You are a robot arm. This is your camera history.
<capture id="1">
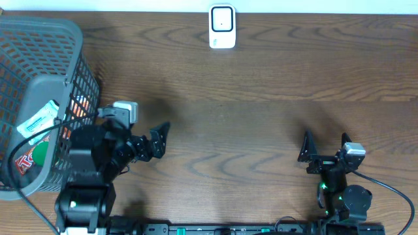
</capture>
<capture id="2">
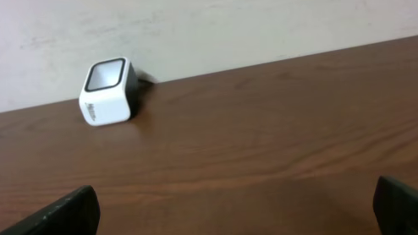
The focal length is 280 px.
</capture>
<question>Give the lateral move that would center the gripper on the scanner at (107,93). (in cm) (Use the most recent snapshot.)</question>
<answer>Best guess: 21.6cm left.</answer>
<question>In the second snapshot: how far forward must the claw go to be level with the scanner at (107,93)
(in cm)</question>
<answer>Estimated 37.0cm.</answer>
